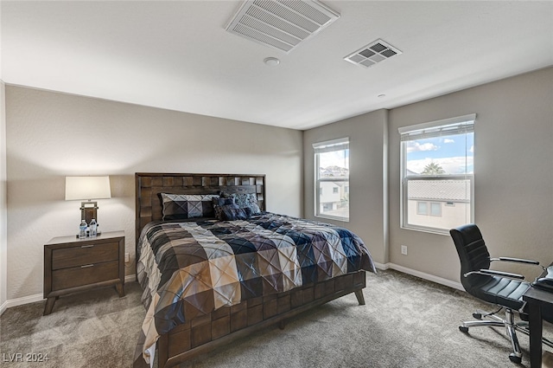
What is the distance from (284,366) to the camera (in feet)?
5.92

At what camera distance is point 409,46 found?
2.07m

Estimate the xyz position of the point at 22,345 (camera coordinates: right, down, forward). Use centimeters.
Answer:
(-209, 133, 203)

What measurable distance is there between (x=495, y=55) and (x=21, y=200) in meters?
5.13

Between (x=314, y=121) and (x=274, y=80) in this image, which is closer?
(x=274, y=80)

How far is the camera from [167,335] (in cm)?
163

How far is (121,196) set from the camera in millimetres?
3389

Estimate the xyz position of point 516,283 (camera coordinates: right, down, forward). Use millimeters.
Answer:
(2094, 868, 2150)

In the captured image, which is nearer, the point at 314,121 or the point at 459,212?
the point at 459,212

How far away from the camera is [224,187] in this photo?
419 centimetres

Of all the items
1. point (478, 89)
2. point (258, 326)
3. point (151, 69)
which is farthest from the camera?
point (478, 89)

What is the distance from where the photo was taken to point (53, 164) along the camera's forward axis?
299 cm

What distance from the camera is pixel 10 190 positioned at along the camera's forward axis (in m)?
2.78

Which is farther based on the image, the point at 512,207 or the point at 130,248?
the point at 130,248

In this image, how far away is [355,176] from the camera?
4.21 m

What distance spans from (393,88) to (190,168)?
3122mm

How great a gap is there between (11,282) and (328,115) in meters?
4.72

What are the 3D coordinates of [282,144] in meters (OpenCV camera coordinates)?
(0.13, -0.82, 5.08)

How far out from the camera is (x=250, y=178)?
4.53m

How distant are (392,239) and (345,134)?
1.93 metres

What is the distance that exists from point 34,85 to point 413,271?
5.36 m

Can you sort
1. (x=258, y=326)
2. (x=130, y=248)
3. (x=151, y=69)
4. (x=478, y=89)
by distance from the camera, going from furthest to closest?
1. (x=130, y=248)
2. (x=478, y=89)
3. (x=151, y=69)
4. (x=258, y=326)

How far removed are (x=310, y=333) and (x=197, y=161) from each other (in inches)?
118
